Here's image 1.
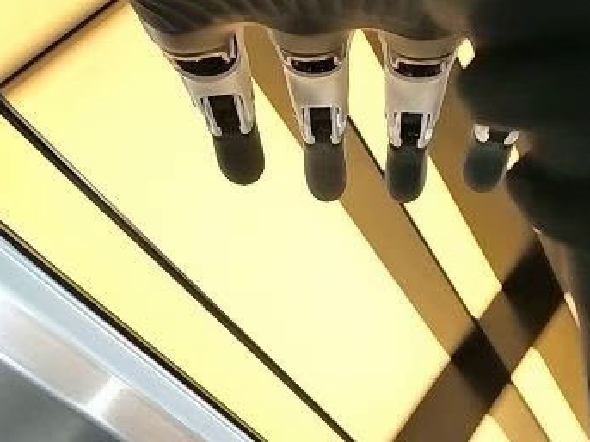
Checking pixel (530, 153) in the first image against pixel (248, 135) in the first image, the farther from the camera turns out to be pixel (248, 135) in the first image.
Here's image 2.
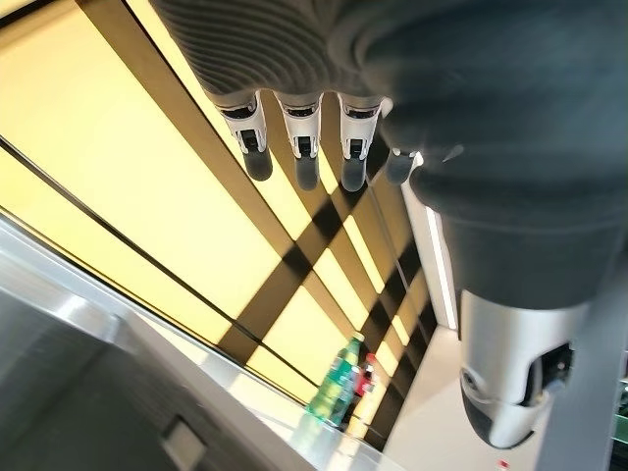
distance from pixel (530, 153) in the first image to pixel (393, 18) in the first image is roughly 3.4 cm
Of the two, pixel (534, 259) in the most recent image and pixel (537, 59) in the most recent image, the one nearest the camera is pixel (537, 59) in the most recent image.
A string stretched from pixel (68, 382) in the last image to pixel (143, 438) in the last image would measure 18.1 cm.
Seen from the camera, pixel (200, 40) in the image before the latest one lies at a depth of 10.6 cm.
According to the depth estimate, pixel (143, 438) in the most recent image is 31.6 cm from the camera.
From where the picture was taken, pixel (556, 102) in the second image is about 4.8 cm away.
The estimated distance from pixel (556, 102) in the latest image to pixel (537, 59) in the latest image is 0.8 cm.
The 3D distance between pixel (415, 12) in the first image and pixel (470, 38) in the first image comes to 2.1 cm.
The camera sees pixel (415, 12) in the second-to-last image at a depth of 8.5 cm.
